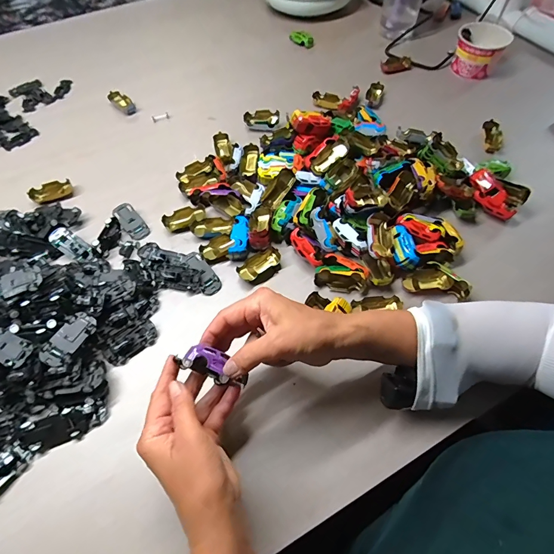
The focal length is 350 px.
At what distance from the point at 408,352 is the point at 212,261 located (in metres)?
0.284

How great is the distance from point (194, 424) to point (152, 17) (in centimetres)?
99.6

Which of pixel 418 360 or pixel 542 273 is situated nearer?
pixel 418 360

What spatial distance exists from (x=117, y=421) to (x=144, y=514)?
3.87 inches

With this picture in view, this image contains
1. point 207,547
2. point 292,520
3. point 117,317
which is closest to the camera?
point 207,547

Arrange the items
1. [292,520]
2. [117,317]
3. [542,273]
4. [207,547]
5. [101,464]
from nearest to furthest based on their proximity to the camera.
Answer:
[207,547], [292,520], [101,464], [117,317], [542,273]

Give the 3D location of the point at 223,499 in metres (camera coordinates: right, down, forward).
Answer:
(-0.042, 0.174, 0.270)

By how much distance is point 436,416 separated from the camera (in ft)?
1.255

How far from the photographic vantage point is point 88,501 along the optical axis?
0.354 m

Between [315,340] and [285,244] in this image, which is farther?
[285,244]

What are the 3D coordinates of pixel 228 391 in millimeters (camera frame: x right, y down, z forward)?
(-49, 117, 352)

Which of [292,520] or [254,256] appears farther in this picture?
[254,256]

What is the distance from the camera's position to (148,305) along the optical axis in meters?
0.451

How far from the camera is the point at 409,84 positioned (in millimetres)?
694

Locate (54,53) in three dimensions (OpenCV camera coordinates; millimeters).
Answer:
(-517, -520, 804)

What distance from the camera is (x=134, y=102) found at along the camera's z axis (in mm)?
684

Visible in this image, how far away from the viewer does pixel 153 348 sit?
0.434m

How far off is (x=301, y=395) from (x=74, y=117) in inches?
26.77

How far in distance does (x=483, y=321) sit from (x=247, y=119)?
1.688 ft

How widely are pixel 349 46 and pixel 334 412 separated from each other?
2.501ft

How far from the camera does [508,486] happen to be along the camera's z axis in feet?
0.714

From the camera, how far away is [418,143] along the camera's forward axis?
55.9cm

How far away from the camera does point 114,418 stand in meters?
0.388
